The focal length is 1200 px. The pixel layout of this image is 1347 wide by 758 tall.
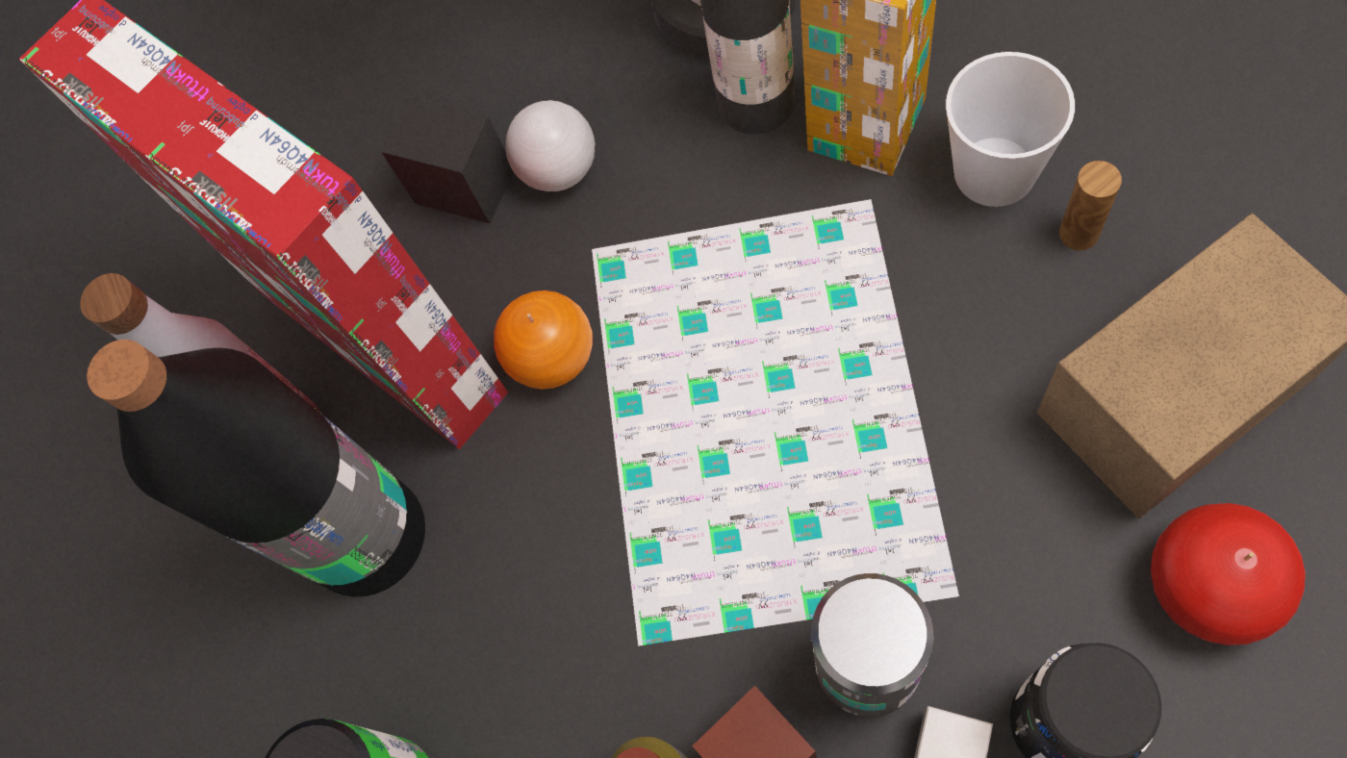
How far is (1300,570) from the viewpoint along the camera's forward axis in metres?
0.692

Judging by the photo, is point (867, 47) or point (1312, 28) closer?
point (867, 47)

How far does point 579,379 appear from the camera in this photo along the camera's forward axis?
2.837ft

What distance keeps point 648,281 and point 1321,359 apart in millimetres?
441

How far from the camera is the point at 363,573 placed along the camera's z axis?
30.80 inches

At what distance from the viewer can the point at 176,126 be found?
61.7 centimetres

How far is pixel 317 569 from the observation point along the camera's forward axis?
2.457 feet

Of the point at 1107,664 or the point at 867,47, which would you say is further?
the point at 867,47

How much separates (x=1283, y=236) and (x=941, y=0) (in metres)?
0.310

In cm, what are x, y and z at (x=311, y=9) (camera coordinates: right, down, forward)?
(-30.8, -31.4, 102.3)

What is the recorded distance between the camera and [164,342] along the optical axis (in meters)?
0.702

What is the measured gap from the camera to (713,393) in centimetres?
84.7

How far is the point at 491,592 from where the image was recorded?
816 mm

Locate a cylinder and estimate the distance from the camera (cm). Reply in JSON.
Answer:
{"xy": [1089, 205], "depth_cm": 79.4}

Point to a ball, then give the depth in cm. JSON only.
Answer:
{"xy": [549, 145], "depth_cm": 86.8}

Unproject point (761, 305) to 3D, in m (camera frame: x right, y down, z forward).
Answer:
(0.063, -0.053, 0.867)

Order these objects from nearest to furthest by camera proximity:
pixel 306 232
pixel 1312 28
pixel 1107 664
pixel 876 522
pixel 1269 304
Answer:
pixel 306 232, pixel 1107 664, pixel 1269 304, pixel 876 522, pixel 1312 28

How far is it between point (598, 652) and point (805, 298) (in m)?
0.287

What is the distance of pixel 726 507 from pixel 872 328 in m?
0.164
